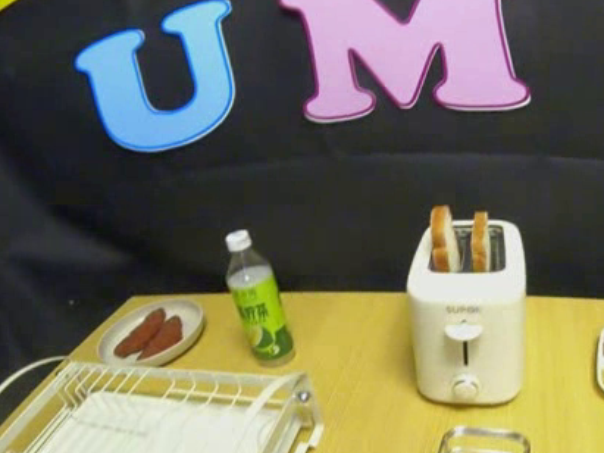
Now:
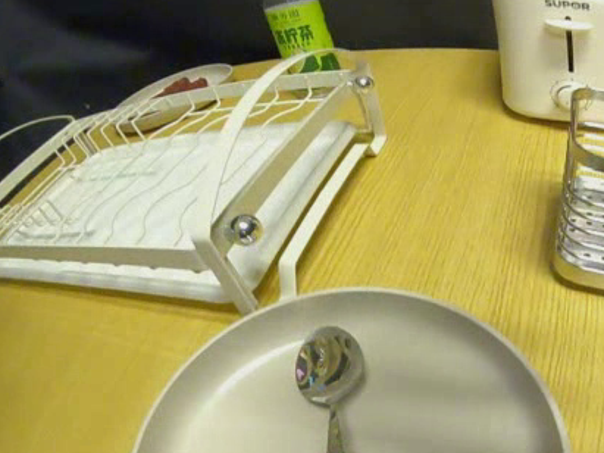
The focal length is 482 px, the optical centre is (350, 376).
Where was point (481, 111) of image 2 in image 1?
[399, 391]
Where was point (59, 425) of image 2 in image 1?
out of view
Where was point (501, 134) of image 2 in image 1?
[412, 417]
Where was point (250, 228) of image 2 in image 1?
out of view
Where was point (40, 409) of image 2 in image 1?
out of view
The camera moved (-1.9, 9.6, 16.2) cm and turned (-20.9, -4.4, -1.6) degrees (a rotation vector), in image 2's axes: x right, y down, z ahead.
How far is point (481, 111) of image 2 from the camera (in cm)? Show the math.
Match in image 1: (399, 391)
Lens distortion: too large to triangulate
Depth ≈ 37.2 cm
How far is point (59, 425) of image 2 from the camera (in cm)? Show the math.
Match in image 1: out of view, so can't triangulate
Depth ≈ 27.4 cm
